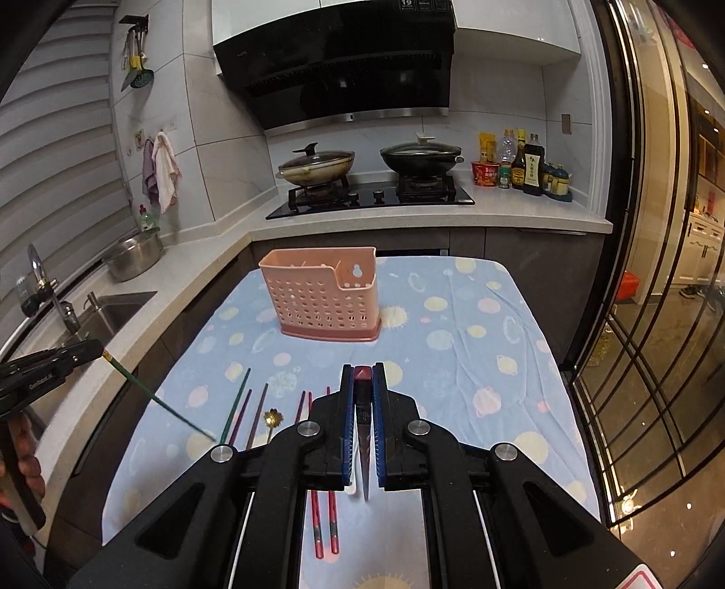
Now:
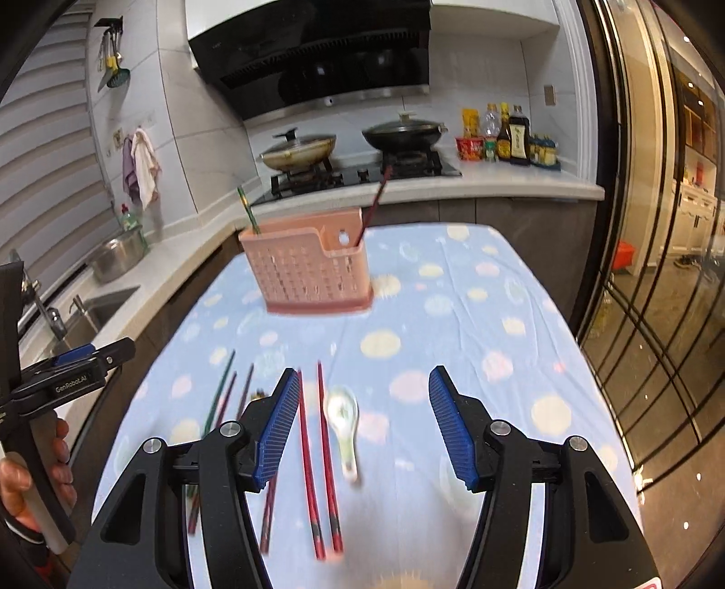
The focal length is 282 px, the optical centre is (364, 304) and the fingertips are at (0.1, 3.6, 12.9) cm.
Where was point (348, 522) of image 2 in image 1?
[345, 528]
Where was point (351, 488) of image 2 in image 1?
[350, 499]
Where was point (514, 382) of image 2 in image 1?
[500, 417]
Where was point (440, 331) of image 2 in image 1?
[439, 365]
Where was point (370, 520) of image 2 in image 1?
[364, 528]
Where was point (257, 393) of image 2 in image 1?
[271, 412]
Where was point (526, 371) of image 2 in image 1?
[512, 409]
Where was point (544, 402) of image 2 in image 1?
[524, 436]
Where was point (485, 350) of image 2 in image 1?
[477, 385]
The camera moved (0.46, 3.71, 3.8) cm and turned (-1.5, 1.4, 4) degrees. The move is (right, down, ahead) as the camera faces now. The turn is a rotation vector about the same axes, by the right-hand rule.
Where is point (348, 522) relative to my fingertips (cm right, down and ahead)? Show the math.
In image 1: (345, 528)
Lens distortion: too large to triangulate
Depth by eye ≈ 19.6 cm
Right of the camera ≈ -1.4 cm
Down from the camera ≈ 19.6 cm
From the fingertips = (right, down, depth) - fingertips = (-1.4, 19.6, 19.6) - (0.1, 3.6, 12.9) = (-1.5, 16.0, 6.7) cm
If I closed now, would that point be between the fingertips? no
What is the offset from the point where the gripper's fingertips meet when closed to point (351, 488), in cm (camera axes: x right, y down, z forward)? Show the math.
In image 1: (350, 499)
Lens distortion: too large to triangulate
Depth by eye ≈ 22.5 cm
Right of the camera ≈ -1.2 cm
Down from the camera ≈ 17.4 cm
From the fingertips = (right, down, depth) - fingertips = (-1.2, 17.4, 22.5) - (0.1, 3.6, 12.9) = (-1.3, 13.8, 9.6) cm
If I closed now, would that point be between the fingertips? no
